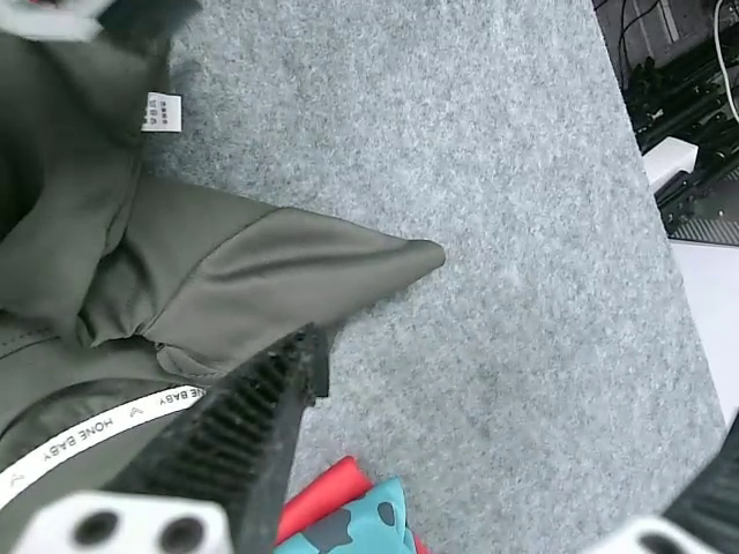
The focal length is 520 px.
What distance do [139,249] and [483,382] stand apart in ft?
0.62

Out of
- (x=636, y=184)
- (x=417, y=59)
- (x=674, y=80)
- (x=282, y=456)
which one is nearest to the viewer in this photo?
(x=282, y=456)

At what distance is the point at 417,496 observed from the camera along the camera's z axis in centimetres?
28.4

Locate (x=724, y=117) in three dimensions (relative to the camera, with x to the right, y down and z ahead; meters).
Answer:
(0.757, -0.319, 1.097)

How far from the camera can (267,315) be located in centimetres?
23.2

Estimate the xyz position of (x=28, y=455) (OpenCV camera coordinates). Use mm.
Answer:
(-133, 74, 208)

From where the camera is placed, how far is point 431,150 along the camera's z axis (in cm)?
26.3

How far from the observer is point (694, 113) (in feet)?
3.59

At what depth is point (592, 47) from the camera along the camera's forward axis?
0.29 metres

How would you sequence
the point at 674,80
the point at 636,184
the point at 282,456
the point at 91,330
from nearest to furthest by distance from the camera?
the point at 282,456, the point at 91,330, the point at 636,184, the point at 674,80

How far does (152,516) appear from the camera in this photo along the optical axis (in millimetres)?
74

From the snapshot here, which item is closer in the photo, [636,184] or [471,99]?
[471,99]

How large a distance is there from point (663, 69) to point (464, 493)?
3.767ft

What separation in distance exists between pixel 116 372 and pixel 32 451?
4.3cm

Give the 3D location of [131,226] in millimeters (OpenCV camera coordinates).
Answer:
(-90, -16, 204)

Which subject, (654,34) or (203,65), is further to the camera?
(654,34)

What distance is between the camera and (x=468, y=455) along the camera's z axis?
0.29m

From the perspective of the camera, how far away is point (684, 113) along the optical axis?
43.17 inches

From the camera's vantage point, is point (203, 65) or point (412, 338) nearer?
point (203, 65)

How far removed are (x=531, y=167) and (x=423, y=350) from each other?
0.12m

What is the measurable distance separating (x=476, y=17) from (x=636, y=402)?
25.4 cm

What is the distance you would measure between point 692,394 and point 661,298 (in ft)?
0.26

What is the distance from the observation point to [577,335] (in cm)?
31.3
